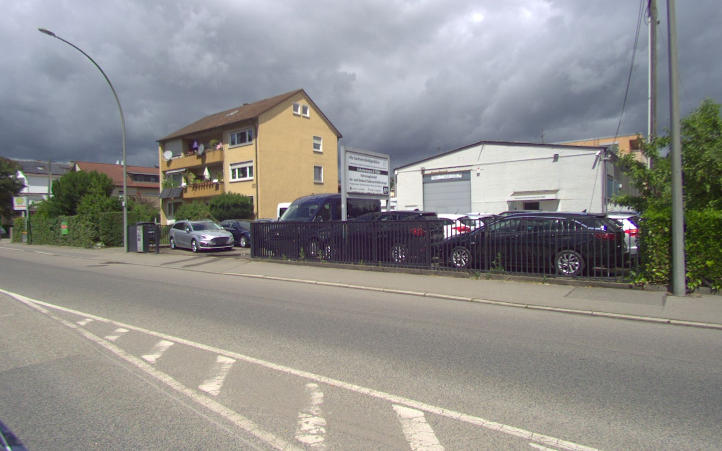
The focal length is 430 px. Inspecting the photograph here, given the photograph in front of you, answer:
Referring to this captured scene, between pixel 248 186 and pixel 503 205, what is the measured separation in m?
19.3

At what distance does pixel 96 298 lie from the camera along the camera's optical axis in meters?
8.42

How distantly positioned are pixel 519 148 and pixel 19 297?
28799 millimetres

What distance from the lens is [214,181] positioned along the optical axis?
117 feet

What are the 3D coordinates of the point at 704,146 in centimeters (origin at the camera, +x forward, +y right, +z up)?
(813, 624, 141)

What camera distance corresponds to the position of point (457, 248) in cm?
1133

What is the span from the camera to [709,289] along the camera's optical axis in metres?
8.08

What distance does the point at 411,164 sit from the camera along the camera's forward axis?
35.0 meters

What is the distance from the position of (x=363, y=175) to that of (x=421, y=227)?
3759mm

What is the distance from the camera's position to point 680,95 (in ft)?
26.7

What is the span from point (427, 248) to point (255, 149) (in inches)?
972

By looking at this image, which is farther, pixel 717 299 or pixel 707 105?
pixel 707 105

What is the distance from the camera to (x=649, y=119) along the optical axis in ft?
31.9

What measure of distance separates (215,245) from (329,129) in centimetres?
2268

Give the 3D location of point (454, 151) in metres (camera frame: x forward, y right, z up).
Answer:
(32.93, 7.04, 5.43)

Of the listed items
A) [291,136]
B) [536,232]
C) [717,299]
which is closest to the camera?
[717,299]

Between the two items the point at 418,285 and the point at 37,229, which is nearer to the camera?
the point at 418,285

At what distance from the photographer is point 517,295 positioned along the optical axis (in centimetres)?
858

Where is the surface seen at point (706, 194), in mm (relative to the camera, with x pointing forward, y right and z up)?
(8995, 6906, 608)

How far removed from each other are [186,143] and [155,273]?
97.2 feet

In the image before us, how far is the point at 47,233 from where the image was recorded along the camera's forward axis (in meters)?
28.2

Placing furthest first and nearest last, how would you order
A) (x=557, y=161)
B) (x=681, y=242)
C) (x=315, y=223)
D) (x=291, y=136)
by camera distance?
(x=291, y=136)
(x=557, y=161)
(x=315, y=223)
(x=681, y=242)

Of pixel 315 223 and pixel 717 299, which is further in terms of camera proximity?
pixel 315 223
